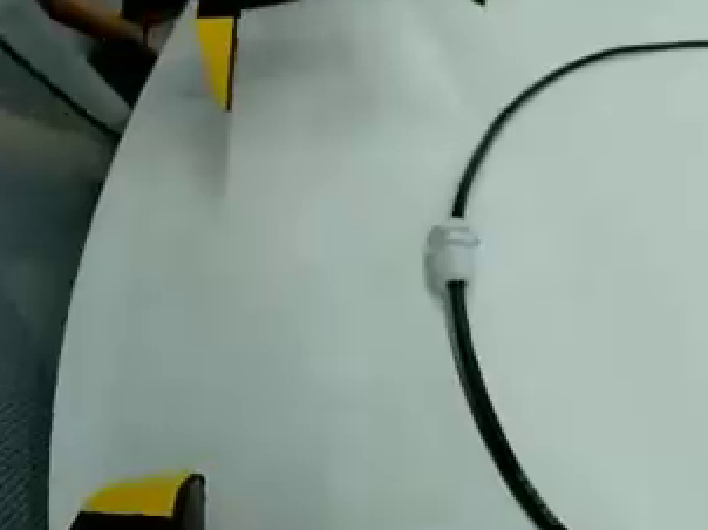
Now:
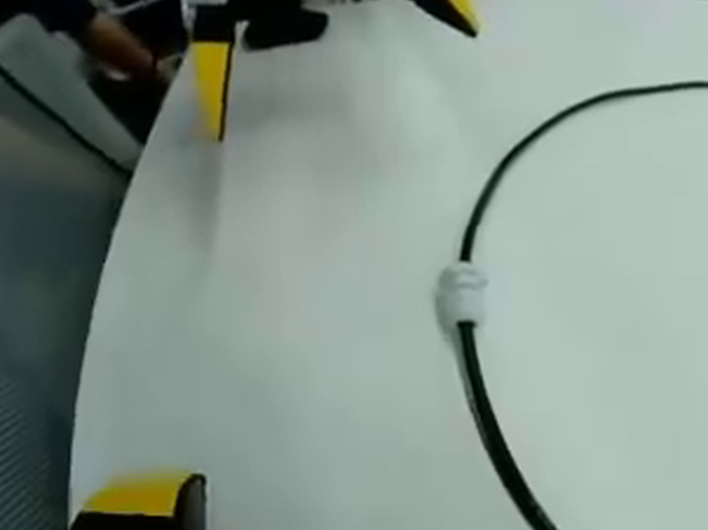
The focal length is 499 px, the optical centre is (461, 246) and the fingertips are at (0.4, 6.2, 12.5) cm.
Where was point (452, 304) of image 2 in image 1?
[442, 263]
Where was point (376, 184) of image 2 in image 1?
[373, 136]
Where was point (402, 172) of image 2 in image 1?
[399, 125]
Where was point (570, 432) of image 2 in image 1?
[564, 401]
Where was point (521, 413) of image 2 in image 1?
[512, 379]
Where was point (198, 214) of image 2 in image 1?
[196, 169]
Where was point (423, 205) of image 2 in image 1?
[419, 161]
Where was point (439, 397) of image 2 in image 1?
[429, 360]
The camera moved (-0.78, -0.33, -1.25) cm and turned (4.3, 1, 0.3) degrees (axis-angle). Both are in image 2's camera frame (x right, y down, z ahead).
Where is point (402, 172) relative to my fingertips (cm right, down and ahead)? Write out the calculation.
In image 1: (399, 125)
Lens distortion: too large to triangulate
Depth by eye ≈ 33.5 cm
Right of the camera = (x − centre x) × depth / focal length = (402 − 461) × 33.5 / 499 = -4.0 cm
Down from the camera = (y − centre y) × depth / focal length = (172 − 246) × 33.5 / 499 = -5.0 cm
Offset = (right, down, depth) − fingertips = (-4.0, -5.0, 33.5) − (0.4, 6.2, 12.5) = (-4.4, -11.2, 21.0) cm
Is that point where the fingertips would close? no
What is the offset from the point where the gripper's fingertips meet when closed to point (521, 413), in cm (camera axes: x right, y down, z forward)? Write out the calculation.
In image 1: (512, 379)
Lens distortion: too large to triangulate
Depth by eye ≈ 21.2 cm
Right of the camera ≈ 2.7 cm
Down from the camera ≈ 7.5 cm
Offset = (right, down, depth) − fingertips = (2.7, 7.5, 21.2) − (0.4, 6.2, 12.5) = (2.3, 1.3, 8.7) cm
Is that point where the fingertips would close? no
